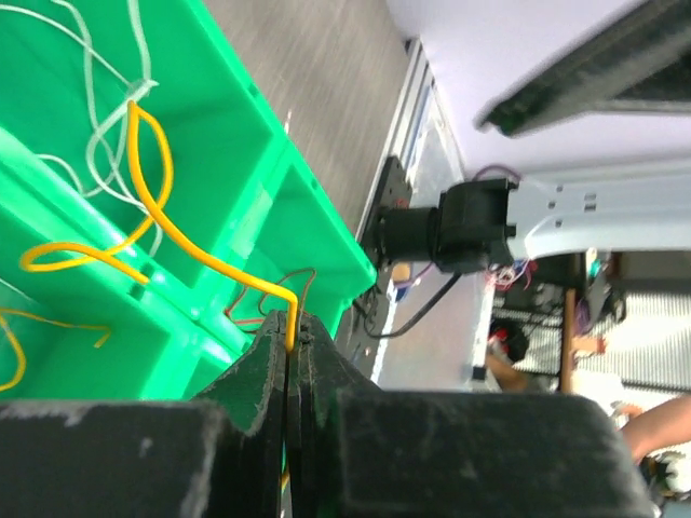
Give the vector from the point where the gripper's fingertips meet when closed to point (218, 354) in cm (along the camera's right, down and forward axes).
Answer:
(-4.2, 2.6, 6.4)

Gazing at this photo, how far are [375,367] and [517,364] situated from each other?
9.462 ft

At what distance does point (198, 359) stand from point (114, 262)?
6.0 cm

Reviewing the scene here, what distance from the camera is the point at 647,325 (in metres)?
3.557

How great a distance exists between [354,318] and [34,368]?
33.1cm

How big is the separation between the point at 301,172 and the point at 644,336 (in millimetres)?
3961

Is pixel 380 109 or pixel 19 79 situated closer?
pixel 19 79

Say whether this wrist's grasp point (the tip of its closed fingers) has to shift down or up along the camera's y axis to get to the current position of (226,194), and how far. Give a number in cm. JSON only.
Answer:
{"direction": "up", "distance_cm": 5.1}

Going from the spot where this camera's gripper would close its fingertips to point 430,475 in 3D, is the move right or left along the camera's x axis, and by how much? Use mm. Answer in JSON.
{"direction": "right", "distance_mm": 23}

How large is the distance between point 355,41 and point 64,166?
374mm

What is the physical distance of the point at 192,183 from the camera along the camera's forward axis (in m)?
0.253

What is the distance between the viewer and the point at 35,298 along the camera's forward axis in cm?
20.1

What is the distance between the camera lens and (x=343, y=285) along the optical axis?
374 mm

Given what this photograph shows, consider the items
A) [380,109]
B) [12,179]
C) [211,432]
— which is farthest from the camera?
[380,109]

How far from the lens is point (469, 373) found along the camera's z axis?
2.854 feet

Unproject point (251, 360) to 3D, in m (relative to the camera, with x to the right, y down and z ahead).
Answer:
(-0.020, 0.021, 0.096)

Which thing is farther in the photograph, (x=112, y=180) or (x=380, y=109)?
(x=380, y=109)

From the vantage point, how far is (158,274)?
0.600 ft

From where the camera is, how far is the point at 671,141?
2.313 ft

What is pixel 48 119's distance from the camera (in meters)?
0.215

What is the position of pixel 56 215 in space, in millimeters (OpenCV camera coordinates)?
(-97, -15, 147)

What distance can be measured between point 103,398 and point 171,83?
0.158 m

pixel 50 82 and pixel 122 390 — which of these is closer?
pixel 122 390

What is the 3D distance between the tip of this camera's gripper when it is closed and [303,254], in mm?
202

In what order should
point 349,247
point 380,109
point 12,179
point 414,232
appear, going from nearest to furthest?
point 12,179
point 349,247
point 414,232
point 380,109

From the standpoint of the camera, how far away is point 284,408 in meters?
0.079

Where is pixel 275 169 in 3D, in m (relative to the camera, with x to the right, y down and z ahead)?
(-0.039, -0.048, 0.252)
